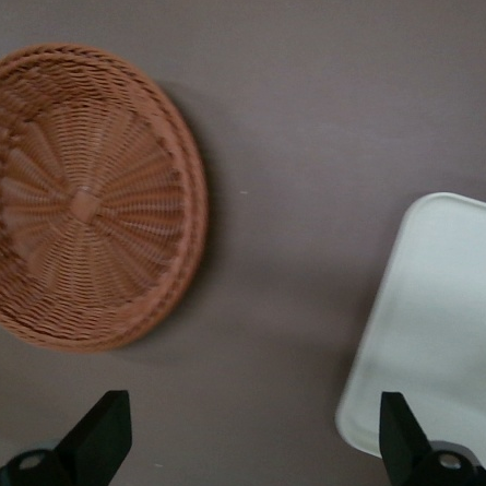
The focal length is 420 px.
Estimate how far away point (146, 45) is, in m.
0.422
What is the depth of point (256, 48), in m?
0.402
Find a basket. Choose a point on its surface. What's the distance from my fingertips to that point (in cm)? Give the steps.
Where the fingertips would meet: at (258, 396), depth ~ 16.3 cm
Basket: at (72, 178), depth ~ 44.4 cm
Ahead = object depth - fingertip depth = 44.4 - 16.3 = 28.1 cm
Right of the fingertips ~ -21.7 cm
Down from the fingertips ~ -14.0 cm
Straight-line distance = sqrt(ahead**2 + right**2 + down**2) = sqrt(28.1**2 + (-21.7)**2 + (-14.0)**2) = 38.2 cm
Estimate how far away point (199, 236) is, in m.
0.379
